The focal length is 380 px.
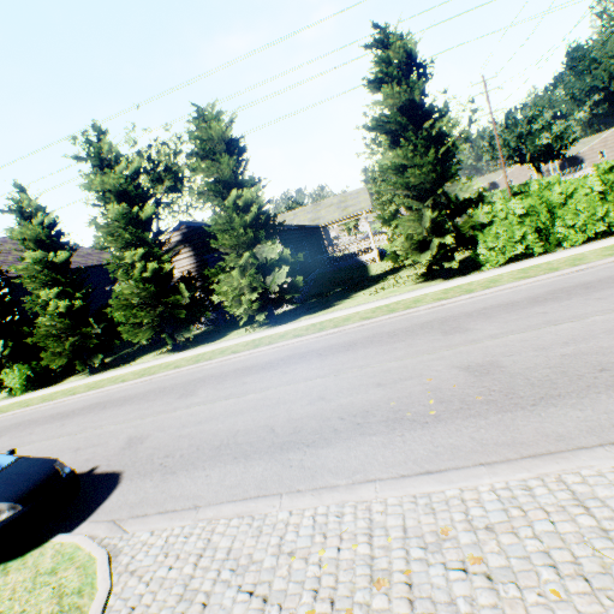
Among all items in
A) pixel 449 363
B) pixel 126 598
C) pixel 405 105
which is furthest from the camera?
pixel 405 105

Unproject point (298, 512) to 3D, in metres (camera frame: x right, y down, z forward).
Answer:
(-0.11, 2.65, 5.00)

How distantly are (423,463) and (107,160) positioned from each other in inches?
792

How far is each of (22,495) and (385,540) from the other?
18.6ft

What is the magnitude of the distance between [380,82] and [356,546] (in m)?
16.6

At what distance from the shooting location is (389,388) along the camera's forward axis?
7.87 m

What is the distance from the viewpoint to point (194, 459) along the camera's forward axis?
7374mm

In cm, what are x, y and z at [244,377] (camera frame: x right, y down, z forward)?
(-192, 217, 1173)

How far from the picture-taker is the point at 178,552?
4909mm

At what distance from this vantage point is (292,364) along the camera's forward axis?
37.9ft

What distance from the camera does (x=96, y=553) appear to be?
5287 mm

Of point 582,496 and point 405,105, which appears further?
point 405,105

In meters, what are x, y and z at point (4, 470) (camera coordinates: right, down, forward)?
(-5.36, 2.89, 6.68)

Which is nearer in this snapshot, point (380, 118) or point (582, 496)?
point (582, 496)

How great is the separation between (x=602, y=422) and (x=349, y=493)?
132 inches

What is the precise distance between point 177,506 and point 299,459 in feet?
6.66

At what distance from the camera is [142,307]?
65.4 feet

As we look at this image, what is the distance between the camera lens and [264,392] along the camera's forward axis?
9.89 metres

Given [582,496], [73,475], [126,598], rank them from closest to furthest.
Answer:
[582,496] < [126,598] < [73,475]

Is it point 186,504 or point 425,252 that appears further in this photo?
point 425,252

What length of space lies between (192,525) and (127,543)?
0.99 m

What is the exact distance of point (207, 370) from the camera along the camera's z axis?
1411cm

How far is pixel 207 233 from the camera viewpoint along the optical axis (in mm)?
22641
